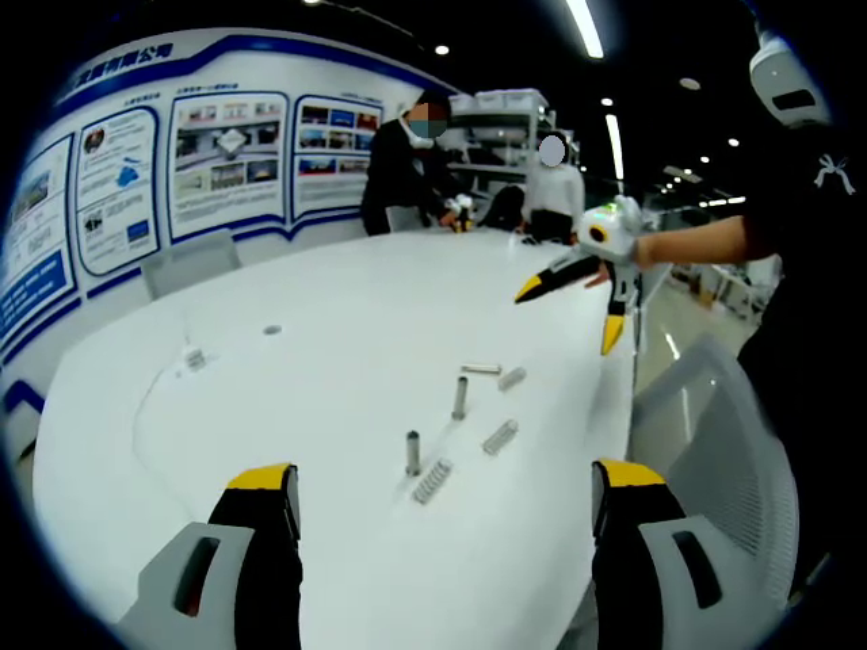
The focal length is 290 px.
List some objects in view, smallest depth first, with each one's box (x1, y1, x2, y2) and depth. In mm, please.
metal pin: [405, 431, 421, 477], 250 mm
metal spring: [413, 459, 452, 505], 250 mm
metal pin: [482, 420, 517, 455], 303 mm
metal pin: [451, 376, 469, 420], 325 mm
metal pin: [499, 367, 527, 391], 417 mm
gray mesh chair: [386, 206, 424, 233], 1482 mm
white storage bin: [501, 89, 549, 111], 1748 mm
white storage bin: [475, 91, 505, 110], 1931 mm
white storage bin: [450, 93, 477, 114], 2066 mm
black backpack: [480, 186, 524, 232], 2093 mm

